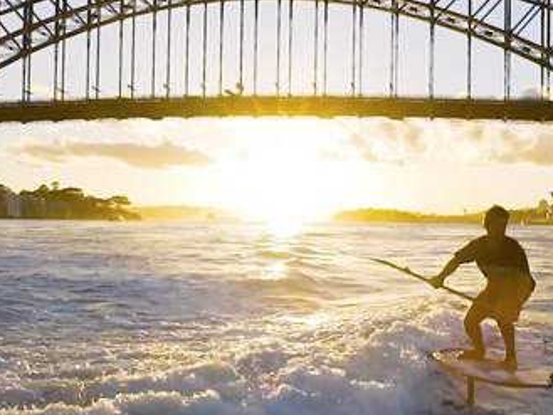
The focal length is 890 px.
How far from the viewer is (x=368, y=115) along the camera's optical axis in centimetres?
6435

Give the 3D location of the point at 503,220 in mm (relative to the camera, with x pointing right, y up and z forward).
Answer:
(1992, -119, 7707)

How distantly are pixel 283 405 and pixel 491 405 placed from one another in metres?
1.75

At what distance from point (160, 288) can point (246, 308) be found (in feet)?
10.6

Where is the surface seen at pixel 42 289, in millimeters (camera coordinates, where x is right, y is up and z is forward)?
(-3624, -1285, 14378)

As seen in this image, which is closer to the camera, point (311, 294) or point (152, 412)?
point (152, 412)

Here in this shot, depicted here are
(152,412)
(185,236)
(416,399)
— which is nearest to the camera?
(152,412)

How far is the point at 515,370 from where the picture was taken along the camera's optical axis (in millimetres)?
7245

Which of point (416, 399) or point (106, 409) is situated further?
point (416, 399)

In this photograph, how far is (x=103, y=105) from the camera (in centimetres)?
6686

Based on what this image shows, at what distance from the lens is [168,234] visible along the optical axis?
49.2 metres

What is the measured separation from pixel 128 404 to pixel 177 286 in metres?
9.49

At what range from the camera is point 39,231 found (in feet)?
164

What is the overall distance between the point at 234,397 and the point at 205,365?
0.93 meters

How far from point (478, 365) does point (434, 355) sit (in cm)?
53

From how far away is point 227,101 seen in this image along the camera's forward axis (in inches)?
2551

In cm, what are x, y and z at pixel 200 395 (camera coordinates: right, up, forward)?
(-50, -127, 611)

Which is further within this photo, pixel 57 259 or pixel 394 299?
pixel 57 259

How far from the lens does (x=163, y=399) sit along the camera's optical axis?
5.97m

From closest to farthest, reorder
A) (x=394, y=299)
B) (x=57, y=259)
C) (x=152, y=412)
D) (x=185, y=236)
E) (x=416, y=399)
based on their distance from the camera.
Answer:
1. (x=152, y=412)
2. (x=416, y=399)
3. (x=394, y=299)
4. (x=57, y=259)
5. (x=185, y=236)

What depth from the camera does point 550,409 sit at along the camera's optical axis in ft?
21.5

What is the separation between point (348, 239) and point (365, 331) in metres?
36.6

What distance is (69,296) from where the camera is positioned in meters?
13.5
